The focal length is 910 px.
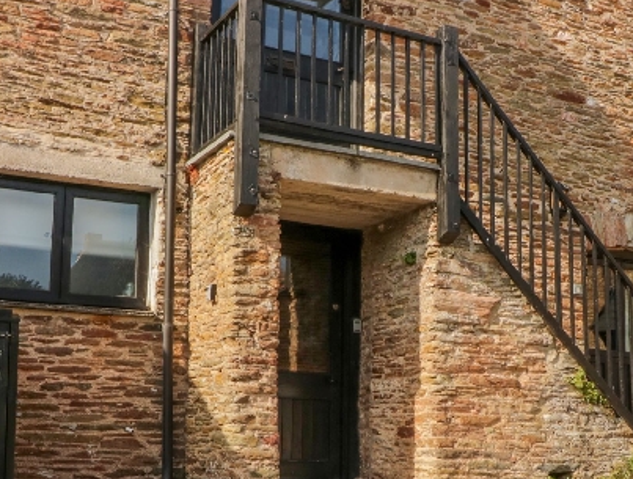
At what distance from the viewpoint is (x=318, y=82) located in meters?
9.08

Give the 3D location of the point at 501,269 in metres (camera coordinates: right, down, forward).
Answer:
(1.64, 0.27, 8.00)

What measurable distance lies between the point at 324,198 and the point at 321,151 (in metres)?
0.60

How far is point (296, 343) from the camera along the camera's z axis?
8701 millimetres

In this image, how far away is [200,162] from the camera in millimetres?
7925

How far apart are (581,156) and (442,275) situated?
3400 millimetres

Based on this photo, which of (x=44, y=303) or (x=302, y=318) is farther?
(x=302, y=318)

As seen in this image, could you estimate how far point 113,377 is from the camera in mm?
7482

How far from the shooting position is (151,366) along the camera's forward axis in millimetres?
7651

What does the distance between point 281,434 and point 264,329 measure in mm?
1872

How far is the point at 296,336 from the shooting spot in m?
8.70

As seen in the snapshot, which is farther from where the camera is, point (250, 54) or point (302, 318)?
point (302, 318)

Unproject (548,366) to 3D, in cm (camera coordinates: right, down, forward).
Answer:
(206, 113, 797)

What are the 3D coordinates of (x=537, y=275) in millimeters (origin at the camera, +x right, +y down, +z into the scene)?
(2242, 369, 9130)

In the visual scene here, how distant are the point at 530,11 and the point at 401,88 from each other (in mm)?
2175

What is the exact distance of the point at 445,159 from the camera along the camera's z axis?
25.8 feet

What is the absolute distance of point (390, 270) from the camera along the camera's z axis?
8.36 meters

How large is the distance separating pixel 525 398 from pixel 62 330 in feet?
13.0

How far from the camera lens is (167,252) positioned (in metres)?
7.84

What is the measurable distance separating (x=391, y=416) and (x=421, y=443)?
58 centimetres
